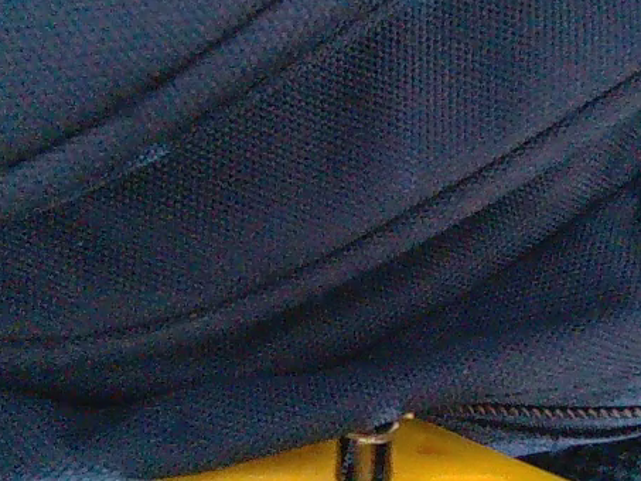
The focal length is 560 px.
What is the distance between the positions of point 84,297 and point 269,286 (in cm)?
2.5

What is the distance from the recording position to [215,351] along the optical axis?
79 mm

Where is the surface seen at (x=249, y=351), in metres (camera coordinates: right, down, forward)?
(-0.010, 0.016, 0.079)

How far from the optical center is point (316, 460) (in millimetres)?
74

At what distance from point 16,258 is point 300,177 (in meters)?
0.039

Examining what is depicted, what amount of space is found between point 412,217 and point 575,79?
0.025 meters

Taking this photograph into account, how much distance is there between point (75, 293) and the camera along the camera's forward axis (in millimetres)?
75

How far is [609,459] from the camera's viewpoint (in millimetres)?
100

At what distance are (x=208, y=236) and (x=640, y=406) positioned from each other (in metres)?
0.067

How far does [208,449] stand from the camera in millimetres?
71

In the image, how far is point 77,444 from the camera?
0.074 meters

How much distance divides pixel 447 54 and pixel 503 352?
40 mm

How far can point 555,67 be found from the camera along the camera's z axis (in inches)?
2.53

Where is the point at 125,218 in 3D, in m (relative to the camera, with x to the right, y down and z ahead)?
(-0.025, -0.003, 0.073)

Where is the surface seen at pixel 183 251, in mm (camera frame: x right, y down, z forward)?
(-18, 1, 74)

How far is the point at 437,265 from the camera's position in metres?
0.078

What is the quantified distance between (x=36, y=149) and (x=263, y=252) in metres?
0.030

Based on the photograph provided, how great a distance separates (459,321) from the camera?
0.258ft
